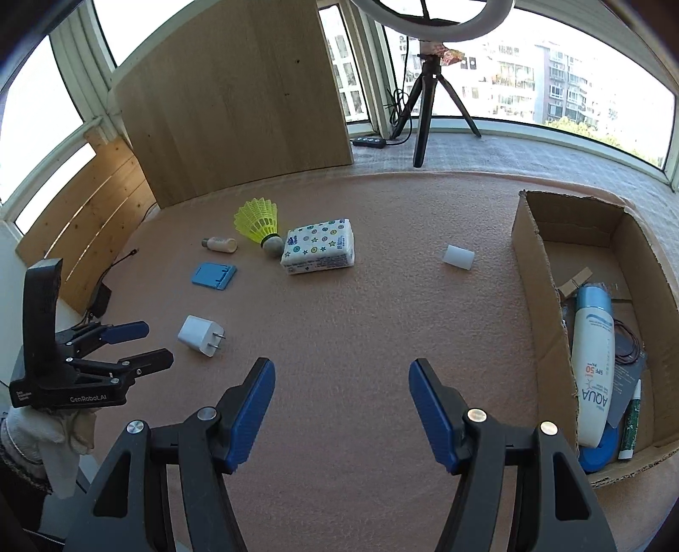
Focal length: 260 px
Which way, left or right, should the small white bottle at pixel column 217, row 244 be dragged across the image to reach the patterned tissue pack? Right
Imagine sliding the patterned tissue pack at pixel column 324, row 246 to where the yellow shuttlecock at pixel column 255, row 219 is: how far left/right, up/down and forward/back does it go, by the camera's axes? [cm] Left: 9.0 centimetres, then up: 4.6 centimetres, then forward: 4.4 centimetres
